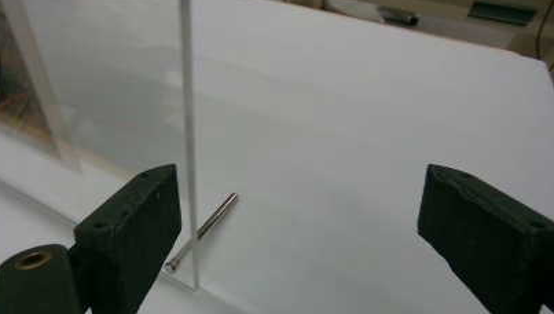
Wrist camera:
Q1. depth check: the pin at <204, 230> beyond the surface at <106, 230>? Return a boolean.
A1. True

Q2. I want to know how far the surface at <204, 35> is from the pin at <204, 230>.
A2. Around 293 mm.

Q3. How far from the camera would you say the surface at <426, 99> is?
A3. Around 313 mm.

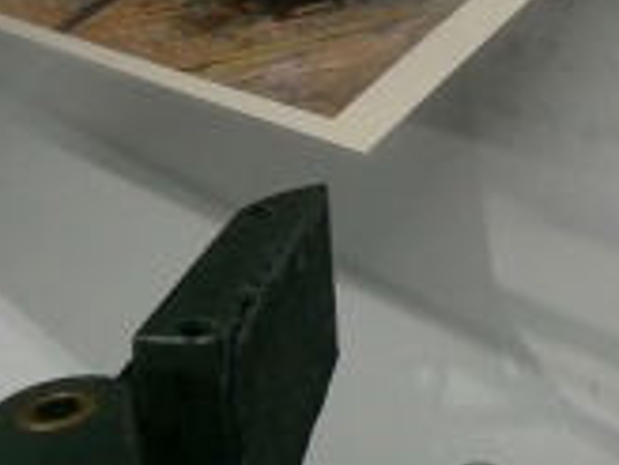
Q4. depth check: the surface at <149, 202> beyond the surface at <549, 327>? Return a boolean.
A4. True

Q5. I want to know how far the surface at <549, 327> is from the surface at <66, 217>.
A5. Around 165 mm.

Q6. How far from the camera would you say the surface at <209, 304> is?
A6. Around 78 mm.

